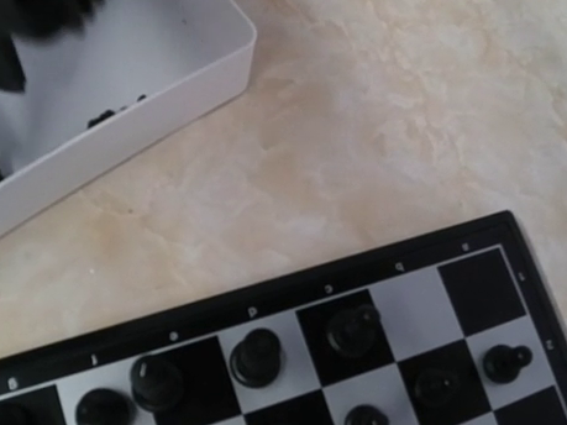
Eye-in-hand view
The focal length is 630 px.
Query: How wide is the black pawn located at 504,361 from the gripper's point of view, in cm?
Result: Around 1.9 centimetres, I'd say.
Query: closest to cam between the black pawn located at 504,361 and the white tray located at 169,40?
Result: The black pawn, I think.
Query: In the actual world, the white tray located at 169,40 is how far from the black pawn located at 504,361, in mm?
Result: Somewhere around 211 millimetres.
